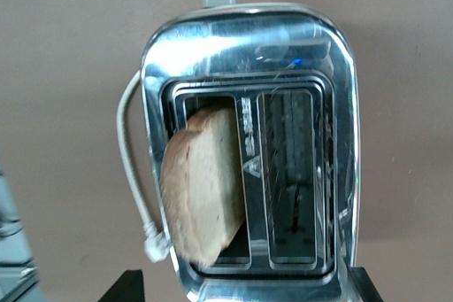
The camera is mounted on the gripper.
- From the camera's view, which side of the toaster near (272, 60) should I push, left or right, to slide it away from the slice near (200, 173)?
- left
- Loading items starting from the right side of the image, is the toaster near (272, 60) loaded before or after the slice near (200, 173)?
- before
